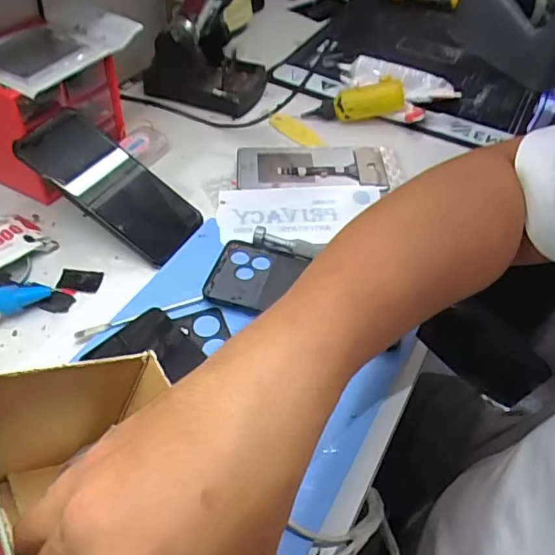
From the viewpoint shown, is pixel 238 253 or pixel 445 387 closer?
pixel 238 253

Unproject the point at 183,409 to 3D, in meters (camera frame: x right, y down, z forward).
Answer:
(-0.038, 0.054, 0.209)

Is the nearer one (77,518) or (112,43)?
(77,518)

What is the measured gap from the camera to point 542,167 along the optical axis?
304 millimetres

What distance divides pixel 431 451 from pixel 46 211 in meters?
0.49

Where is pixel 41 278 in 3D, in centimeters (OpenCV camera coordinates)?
(-21.4, 0.1, 46.8)

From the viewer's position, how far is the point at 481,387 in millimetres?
408

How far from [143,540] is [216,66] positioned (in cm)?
64.6

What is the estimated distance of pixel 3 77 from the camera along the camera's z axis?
46.0 centimetres

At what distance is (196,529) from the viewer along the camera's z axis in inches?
7.23

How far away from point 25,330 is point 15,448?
0.16 metres

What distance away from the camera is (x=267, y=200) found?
52.6 cm

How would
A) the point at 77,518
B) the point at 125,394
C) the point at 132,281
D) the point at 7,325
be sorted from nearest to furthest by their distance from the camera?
the point at 77,518, the point at 125,394, the point at 7,325, the point at 132,281

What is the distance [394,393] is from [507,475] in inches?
3.72

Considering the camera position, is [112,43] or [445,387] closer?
[112,43]

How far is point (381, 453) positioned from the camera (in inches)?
14.56

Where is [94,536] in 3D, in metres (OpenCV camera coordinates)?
(-0.064, 0.091, 0.182)

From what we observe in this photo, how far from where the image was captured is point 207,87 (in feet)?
2.24

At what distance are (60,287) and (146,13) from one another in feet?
1.78

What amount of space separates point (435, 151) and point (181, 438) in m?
0.58

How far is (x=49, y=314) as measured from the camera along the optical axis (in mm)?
435

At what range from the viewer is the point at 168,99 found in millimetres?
685

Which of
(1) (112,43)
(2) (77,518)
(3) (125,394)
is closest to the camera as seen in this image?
(2) (77,518)
